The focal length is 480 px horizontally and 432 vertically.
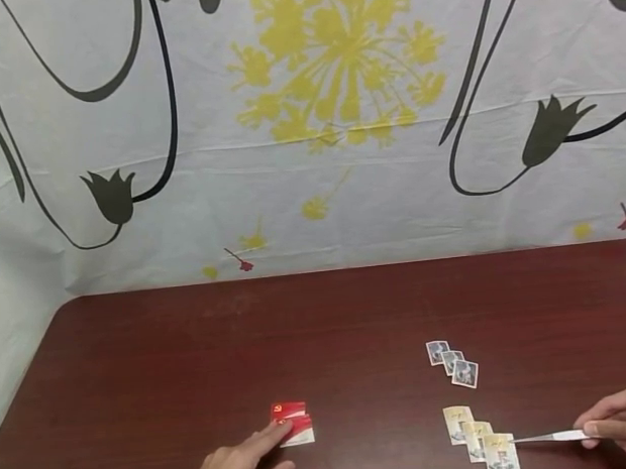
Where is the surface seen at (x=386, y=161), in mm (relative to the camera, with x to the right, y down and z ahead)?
(98, -108, 664)

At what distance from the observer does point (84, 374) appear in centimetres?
69.3

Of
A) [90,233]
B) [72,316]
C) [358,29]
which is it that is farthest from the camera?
[72,316]

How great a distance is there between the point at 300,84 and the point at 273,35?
0.065 meters

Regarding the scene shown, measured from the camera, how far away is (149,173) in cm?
66.1

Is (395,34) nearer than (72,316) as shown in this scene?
Yes

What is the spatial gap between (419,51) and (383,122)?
0.325ft

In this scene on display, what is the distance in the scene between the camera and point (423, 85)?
0.587 m

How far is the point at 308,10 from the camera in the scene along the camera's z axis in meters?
0.520

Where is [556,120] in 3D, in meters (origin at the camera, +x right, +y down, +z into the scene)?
(0.308, -0.160, 0.637)

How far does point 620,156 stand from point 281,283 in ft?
1.734

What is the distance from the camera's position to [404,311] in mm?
729

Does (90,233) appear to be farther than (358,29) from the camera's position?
Yes

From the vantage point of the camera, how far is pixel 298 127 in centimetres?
61.6

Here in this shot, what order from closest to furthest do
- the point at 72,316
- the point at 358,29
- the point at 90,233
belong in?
the point at 358,29 → the point at 90,233 → the point at 72,316

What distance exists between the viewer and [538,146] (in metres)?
0.668

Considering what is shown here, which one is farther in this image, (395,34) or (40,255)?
(40,255)

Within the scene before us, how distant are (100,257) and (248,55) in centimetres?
43.0

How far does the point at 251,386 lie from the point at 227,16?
0.499 m

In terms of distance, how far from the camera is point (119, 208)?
0.695 metres

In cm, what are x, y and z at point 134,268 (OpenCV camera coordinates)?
(-29.7, 6.3, 79.0)

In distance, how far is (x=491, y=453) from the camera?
0.529m

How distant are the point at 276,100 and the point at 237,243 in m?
0.267
